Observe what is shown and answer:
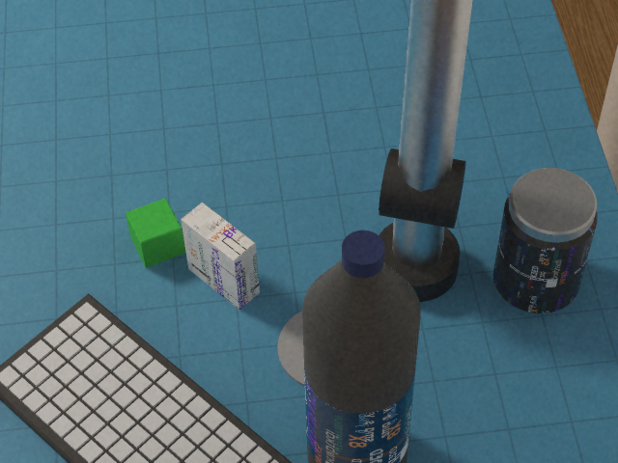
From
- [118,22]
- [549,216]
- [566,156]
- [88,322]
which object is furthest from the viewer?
[118,22]

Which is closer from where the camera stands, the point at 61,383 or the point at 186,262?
the point at 61,383

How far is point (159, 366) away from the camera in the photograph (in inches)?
46.21

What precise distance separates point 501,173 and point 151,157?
36.8 cm

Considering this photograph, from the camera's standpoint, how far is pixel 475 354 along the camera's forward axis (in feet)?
3.923

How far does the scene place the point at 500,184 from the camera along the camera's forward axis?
1319mm

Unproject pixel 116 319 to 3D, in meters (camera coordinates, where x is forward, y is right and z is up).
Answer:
(1.209, -0.182, -0.084)

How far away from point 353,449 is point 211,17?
632mm

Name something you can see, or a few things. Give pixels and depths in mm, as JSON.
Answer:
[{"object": "box", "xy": [221, 256], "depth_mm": 1179}, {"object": "jar", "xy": [545, 240], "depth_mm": 1131}]

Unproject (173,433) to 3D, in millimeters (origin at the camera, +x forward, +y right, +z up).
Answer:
(1131, -120, -179)

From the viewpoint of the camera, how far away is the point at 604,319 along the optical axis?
1.217 meters

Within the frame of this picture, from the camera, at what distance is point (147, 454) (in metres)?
1.119

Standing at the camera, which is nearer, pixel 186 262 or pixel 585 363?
pixel 585 363

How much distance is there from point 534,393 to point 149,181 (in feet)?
1.482

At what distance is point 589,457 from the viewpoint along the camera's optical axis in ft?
3.705

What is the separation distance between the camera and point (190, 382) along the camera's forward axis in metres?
1.166

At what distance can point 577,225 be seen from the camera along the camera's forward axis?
1126 mm

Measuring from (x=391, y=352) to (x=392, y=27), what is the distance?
2.057ft
